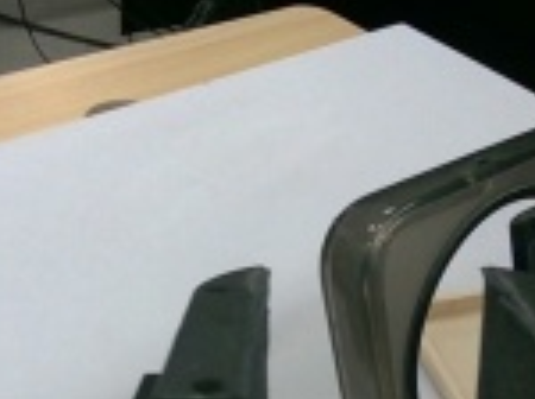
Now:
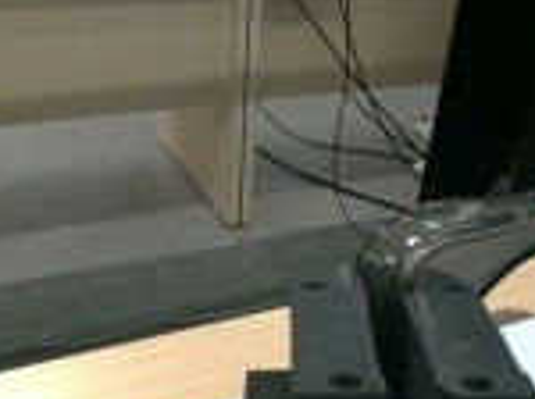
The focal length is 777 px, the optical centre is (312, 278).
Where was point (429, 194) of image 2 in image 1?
[129, 24]
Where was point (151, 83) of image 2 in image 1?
out of view
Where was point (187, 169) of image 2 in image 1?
out of view
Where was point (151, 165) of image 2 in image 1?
out of view
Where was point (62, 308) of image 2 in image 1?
out of view
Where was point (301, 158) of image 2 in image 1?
out of view
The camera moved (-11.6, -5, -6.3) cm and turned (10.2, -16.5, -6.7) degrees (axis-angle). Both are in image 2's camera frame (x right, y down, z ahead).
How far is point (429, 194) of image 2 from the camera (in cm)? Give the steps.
Match in image 1: (129, 24)
Lens distortion: small
Corrected for the turn = (129, 24) rotated by (-10.2, 16.5, 6.7) degrees = (380, 169)
Parallax in x = 380 - 429 = -49 px
Pixels from centre = 380 - 312 = 68 px
Depth = (focal length * move right - pixels from centre * move ahead) / parallax = (777 * (-11.6) - 68 * (-6.3)) / (-49) = (-9013.2 - (-428.4)) / (-49) = -8584.8 / (-49) = 175.2 cm
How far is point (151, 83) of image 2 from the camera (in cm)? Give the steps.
Match in image 1: out of view, so can't triangulate
Depth by eye: about 168.3 cm
